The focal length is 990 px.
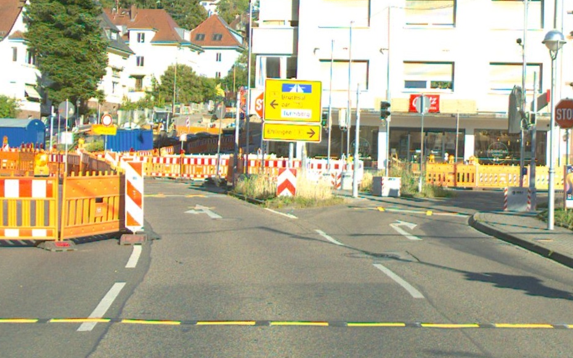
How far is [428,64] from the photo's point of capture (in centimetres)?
4859

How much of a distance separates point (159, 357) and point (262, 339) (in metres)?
1.01

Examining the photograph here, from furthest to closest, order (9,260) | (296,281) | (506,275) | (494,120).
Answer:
(494,120) > (9,260) > (506,275) > (296,281)

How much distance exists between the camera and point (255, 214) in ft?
76.7

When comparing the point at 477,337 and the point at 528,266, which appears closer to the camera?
the point at 477,337

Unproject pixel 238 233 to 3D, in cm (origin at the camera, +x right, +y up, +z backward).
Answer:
(-89, -96, -1843)

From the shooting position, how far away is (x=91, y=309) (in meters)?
9.65

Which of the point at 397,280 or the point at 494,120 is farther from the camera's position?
the point at 494,120

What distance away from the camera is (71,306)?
32.4 feet

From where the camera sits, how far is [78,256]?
1438cm

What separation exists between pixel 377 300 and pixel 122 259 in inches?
182

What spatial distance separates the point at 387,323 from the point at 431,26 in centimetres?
4103

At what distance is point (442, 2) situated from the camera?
48.4m

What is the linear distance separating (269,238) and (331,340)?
9241 mm

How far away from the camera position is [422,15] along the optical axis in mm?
48644

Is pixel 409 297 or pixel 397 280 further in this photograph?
pixel 397 280

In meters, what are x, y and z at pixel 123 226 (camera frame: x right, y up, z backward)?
(-2.73, -0.75, -16.86)

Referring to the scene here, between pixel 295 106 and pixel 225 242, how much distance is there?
12904mm

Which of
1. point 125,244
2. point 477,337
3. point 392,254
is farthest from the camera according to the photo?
point 125,244

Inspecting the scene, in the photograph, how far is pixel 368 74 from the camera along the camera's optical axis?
49138mm

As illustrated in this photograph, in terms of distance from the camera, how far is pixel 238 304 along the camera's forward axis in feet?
32.6

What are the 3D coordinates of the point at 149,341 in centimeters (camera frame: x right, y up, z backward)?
(-110, -124, -805)

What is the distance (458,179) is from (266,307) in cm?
3314
